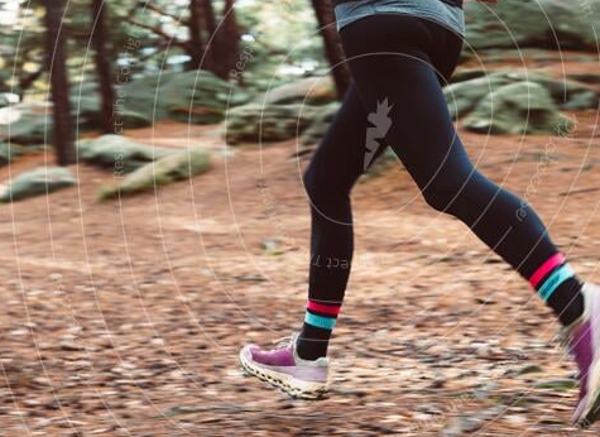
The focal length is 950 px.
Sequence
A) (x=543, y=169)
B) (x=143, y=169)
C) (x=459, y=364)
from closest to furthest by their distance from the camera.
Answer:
(x=459, y=364), (x=543, y=169), (x=143, y=169)

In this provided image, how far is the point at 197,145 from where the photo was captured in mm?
11274

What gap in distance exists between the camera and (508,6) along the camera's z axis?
11.0 meters

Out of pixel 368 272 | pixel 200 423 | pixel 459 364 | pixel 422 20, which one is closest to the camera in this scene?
pixel 422 20

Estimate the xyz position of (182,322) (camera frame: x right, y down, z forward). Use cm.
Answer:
(-58, 52, 483)

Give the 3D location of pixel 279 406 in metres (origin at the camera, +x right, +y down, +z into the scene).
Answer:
(-0.07, 0.64, 3.29)

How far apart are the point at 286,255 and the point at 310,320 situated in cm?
354

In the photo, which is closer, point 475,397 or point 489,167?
point 475,397

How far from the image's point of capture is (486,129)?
9017mm

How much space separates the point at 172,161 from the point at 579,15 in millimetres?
4930

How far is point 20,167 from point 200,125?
2.41m

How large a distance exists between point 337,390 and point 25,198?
7.99 metres

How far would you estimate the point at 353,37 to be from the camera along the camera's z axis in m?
2.52

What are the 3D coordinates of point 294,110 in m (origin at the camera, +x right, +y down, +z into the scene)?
(-0.06, -1.24, 10.97)

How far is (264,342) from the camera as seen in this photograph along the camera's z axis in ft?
14.4

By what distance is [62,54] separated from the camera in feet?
34.6

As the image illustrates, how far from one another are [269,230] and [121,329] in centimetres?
283

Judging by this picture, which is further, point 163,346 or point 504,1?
point 504,1

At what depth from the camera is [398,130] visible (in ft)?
8.23

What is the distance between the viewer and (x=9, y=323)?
4842 millimetres

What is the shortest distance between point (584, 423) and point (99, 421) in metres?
1.57

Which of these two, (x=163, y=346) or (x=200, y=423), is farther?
(x=163, y=346)

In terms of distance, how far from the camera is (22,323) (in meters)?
4.85
